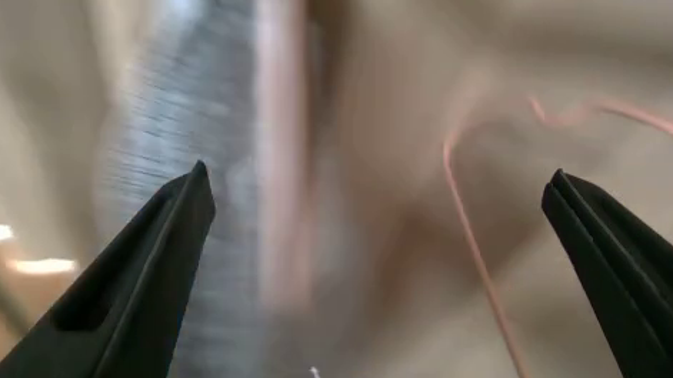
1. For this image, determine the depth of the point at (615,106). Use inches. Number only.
13.7
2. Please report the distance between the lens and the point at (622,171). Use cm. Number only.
38.9
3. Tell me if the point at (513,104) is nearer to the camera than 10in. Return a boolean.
false
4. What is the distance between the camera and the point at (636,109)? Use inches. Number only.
13.7
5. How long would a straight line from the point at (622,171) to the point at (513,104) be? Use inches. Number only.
4.6
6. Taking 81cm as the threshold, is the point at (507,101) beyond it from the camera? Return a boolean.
false
